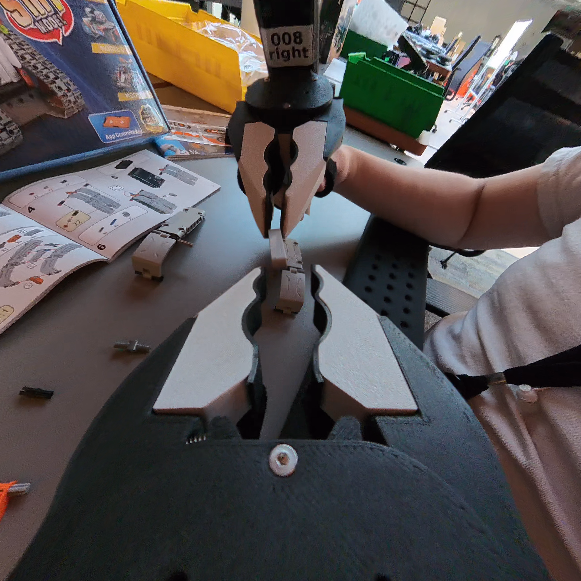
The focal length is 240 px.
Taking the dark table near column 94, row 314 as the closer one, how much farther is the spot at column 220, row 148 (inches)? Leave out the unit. 8.4
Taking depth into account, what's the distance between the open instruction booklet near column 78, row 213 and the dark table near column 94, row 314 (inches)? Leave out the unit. 4.7
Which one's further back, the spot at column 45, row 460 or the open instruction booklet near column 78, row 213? open instruction booklet near column 78, row 213
